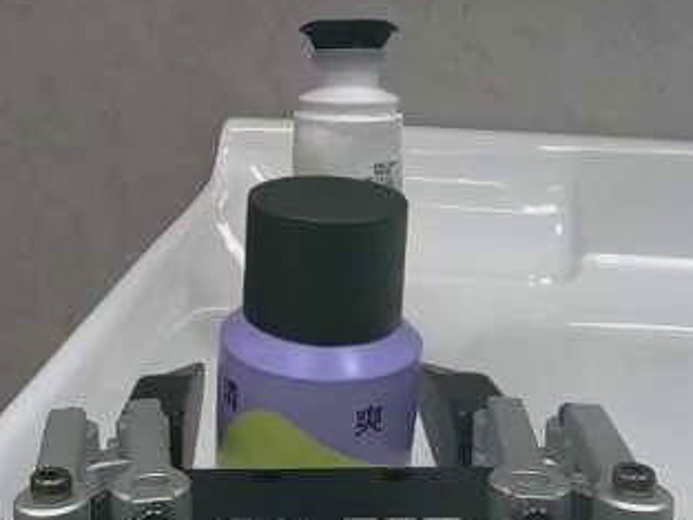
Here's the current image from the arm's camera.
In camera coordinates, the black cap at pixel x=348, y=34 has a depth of 31.1cm.
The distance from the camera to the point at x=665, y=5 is 50.4cm.
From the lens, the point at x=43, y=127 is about 55.2cm away.
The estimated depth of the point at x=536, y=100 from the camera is 52.7cm.
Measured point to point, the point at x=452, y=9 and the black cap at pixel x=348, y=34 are 22.1cm apart.
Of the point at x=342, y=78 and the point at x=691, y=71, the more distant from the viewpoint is the point at x=691, y=71.
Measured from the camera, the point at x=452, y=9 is 51.2cm away.
